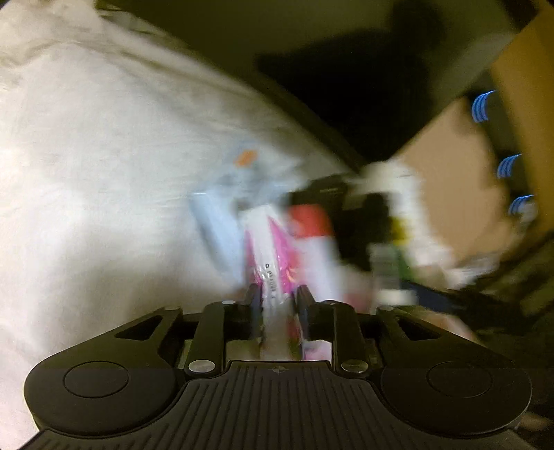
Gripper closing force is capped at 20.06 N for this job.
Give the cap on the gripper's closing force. 20.06 N
Using depth, how far is pixel (x=79, y=273) from pixel (x=319, y=197)? Use a full sentence. distance from pixel (x=79, y=273) to pixel (x=319, y=197) is roughly 0.210 m
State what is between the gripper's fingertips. A white and pink item, possibly a soft pack
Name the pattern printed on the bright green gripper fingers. The gripper fingers are black, not bright green, and no printed pattern can be seen on them.
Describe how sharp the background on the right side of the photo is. Very blurry
the depth at the white cloth near (x=104, y=156)? Use a full sentence. The range from the camera to the white cloth near (x=104, y=156) is 0.121 m.
Tell me whether the spot near (x=272, y=263) is closer to the camera than the pale blue tissue packet near (x=222, y=204). Yes.
